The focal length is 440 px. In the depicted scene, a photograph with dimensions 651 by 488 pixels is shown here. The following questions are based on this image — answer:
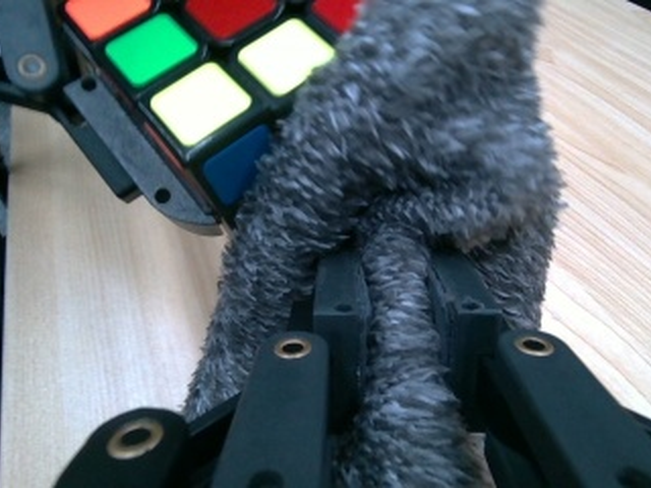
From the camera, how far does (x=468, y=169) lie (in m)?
0.087

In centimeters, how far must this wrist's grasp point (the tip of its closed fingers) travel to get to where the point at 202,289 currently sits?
13.1

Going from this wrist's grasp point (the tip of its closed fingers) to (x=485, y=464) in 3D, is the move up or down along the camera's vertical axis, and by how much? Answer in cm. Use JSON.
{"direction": "down", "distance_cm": 2.8}

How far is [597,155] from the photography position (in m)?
0.286

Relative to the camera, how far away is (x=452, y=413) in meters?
0.075

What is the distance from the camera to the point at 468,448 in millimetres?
73

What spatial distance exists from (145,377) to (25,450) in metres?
0.047

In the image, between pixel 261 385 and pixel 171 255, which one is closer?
pixel 261 385

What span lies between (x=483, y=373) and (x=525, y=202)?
3.8cm

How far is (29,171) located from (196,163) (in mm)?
234

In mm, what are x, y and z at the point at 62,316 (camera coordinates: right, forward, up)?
(-121, 210, -33)

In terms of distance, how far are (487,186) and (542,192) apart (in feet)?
0.043

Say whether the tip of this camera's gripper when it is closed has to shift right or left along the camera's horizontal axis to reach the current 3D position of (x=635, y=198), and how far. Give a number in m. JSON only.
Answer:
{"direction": "right", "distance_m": 0.175}

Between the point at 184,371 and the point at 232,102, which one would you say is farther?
the point at 184,371

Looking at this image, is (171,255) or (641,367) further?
(171,255)

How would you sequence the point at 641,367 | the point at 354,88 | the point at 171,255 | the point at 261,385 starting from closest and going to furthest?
the point at 261,385 → the point at 354,88 → the point at 641,367 → the point at 171,255

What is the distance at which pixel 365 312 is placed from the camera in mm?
80

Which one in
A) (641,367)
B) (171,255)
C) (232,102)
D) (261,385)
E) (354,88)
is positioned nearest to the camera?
(261,385)

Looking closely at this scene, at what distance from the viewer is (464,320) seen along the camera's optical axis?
7.3 cm

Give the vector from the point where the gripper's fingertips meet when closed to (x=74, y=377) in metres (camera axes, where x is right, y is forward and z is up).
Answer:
(-0.121, 0.079, -0.048)

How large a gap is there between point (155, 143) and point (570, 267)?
21.1 cm

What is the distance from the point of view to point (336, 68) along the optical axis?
0.282 ft

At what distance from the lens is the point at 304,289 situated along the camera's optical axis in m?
0.096

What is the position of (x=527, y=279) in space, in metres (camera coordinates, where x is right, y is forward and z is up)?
(0.046, 0.098, -0.008)

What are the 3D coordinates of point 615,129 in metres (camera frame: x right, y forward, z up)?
(0.210, 0.306, 0.083)

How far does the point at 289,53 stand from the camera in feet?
0.327

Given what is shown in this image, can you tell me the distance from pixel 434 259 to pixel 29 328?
0.197m
